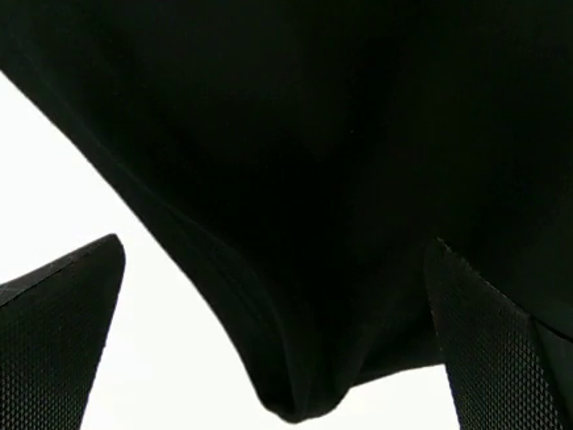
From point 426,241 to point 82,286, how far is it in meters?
0.123

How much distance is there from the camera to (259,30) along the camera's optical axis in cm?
15.2

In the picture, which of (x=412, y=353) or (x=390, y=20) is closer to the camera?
(x=390, y=20)

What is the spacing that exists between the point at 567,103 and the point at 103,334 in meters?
0.153

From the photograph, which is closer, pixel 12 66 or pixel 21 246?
pixel 12 66

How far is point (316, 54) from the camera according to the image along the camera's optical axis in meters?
0.156

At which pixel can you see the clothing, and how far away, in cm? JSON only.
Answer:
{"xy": [295, 66], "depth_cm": 15.9}

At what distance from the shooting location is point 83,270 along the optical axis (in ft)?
0.404

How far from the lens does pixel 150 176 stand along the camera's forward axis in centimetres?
18.1

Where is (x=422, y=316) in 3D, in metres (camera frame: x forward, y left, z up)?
(0.212, -0.055, -0.041)

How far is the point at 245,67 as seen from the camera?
16.0 centimetres

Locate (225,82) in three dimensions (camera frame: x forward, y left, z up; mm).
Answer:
(165, 20, 43)

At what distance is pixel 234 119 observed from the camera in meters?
0.174

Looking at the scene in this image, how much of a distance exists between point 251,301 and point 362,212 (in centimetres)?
6.2

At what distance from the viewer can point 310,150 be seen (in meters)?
0.179

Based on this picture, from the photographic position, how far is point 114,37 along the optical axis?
0.157 meters

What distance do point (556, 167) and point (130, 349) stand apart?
8.57 inches
